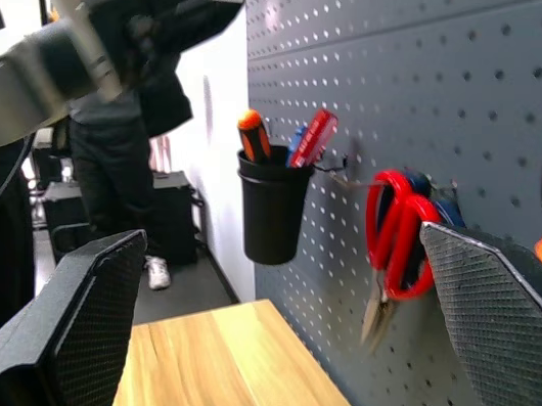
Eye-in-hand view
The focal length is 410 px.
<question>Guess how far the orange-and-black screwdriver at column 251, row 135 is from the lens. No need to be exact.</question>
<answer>About 38 cm</answer>
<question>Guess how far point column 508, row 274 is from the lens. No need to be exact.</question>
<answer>About 7 cm</answer>
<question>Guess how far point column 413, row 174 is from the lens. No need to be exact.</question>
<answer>About 30 cm</answer>
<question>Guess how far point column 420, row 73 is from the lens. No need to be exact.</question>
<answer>About 31 cm</answer>
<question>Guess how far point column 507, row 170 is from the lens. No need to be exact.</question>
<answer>About 25 cm</answer>
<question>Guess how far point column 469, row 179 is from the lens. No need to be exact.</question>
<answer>About 28 cm</answer>
